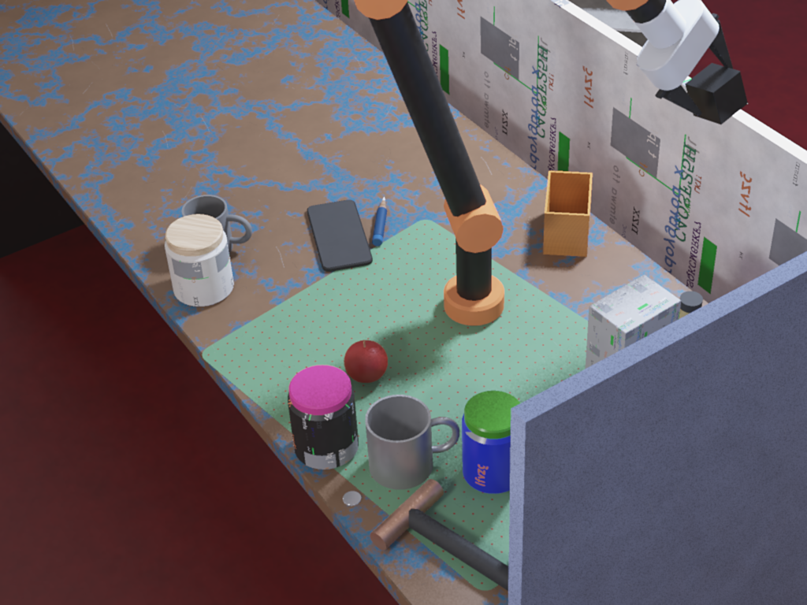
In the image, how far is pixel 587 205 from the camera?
85.90 inches

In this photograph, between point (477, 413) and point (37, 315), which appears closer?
point (477, 413)

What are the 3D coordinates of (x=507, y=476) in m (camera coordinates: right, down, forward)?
(0.129, 0.217, 1.751)

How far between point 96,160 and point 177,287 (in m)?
0.42

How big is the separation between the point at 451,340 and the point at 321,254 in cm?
27.2

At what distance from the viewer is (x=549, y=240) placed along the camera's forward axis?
210.6 cm

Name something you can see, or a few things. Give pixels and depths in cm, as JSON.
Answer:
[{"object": "jar", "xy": [488, 441], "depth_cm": 171.0}, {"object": "coin", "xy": [351, 498], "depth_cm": 177.8}]

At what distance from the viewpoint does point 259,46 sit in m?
2.61

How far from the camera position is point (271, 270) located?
6.965 feet

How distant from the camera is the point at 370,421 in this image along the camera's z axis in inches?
70.28

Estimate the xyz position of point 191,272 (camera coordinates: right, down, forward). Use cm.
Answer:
(-30.5, -4.2, 201.7)

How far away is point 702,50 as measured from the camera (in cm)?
180.2

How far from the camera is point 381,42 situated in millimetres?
1705

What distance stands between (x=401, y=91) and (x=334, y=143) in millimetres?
615

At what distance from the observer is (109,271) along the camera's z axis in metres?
3.14

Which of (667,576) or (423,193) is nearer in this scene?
(667,576)

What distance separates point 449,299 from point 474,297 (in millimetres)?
37

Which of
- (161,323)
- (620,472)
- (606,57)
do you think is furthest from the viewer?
(161,323)
